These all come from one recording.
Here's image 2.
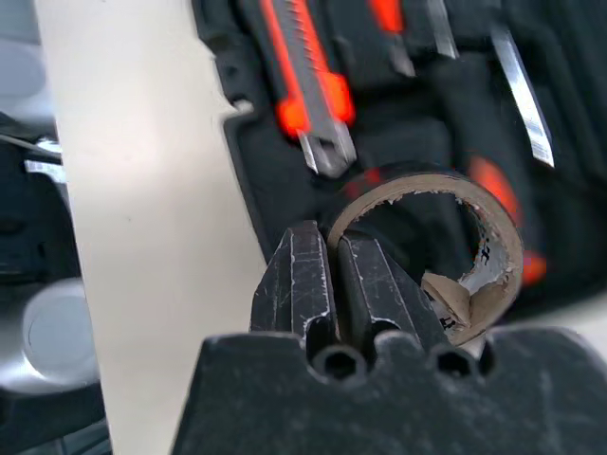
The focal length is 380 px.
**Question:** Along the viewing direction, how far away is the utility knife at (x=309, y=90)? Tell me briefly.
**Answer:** I'd say 0.152m.

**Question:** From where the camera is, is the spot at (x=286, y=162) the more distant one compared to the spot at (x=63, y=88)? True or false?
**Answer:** false

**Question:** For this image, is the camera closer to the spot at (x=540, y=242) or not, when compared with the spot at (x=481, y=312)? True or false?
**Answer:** false

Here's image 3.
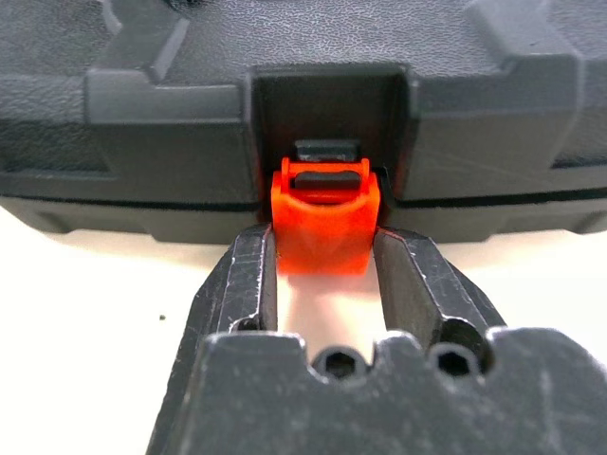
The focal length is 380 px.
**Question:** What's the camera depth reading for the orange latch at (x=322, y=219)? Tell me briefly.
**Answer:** Close to 0.093m.

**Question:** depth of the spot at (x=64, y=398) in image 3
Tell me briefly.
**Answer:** 0.103m from the camera.

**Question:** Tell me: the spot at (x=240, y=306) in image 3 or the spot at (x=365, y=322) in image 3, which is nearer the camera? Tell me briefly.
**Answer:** The spot at (x=240, y=306) in image 3 is closer.

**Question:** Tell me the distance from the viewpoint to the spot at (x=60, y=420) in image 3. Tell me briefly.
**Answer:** The camera is 0.100m from the spot at (x=60, y=420) in image 3.

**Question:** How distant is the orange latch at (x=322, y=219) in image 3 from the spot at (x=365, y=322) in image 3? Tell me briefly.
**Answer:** Close to 0.036m.

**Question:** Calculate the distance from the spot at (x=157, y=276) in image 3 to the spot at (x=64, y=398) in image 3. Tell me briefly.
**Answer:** Roughly 0.042m.

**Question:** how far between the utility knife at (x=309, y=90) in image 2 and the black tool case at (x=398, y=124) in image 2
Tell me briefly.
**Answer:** Roughly 0.039m.

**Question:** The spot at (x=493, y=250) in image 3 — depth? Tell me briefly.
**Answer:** It's 0.121m away.

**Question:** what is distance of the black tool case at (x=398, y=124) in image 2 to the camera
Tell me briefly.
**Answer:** Approximately 0.154m.

